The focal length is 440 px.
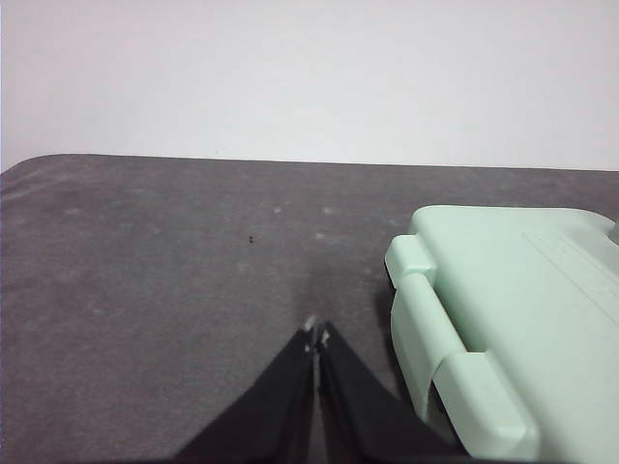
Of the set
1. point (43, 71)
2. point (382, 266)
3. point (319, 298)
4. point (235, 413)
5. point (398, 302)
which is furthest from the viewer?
point (43, 71)

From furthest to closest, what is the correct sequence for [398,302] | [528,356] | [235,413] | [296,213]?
[296,213]
[398,302]
[528,356]
[235,413]

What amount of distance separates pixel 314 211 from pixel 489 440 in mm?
392

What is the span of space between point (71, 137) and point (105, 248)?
328 millimetres

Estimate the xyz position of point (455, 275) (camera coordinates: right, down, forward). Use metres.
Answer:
(0.085, 0.027, 0.270)

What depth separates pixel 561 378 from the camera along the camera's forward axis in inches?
7.51

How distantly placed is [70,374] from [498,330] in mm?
268

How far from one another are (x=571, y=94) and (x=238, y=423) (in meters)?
0.806

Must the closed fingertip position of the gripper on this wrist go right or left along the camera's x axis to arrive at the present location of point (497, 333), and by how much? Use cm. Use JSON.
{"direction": "right", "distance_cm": 8.9}

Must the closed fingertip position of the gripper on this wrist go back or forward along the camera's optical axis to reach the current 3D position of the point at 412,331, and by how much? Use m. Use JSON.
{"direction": "forward", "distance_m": 0.137}

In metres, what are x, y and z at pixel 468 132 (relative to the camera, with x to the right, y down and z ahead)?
(0.250, -0.164, 0.727)

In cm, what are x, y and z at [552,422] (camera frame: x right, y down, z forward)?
(9.3, 7.5, 17.3)

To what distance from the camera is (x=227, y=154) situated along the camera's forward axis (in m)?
0.706

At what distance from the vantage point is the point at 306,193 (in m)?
0.599

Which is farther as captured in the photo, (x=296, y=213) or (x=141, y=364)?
(x=296, y=213)

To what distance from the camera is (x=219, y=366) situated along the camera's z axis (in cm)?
30.5

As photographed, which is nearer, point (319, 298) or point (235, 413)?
point (235, 413)

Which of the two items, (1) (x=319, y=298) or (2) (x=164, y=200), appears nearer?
(1) (x=319, y=298)

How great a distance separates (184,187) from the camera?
59.6 cm

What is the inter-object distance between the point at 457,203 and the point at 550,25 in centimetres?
31.8

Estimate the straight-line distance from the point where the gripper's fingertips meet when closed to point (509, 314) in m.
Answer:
0.148

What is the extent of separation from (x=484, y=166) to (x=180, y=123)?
1.662ft

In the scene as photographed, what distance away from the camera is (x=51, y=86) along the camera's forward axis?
0.634 m

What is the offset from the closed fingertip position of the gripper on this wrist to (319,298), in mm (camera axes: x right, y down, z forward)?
(2, 28, 261)

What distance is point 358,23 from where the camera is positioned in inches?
24.95

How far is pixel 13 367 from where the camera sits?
0.964 ft

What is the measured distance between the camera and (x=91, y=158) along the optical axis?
68.0 centimetres
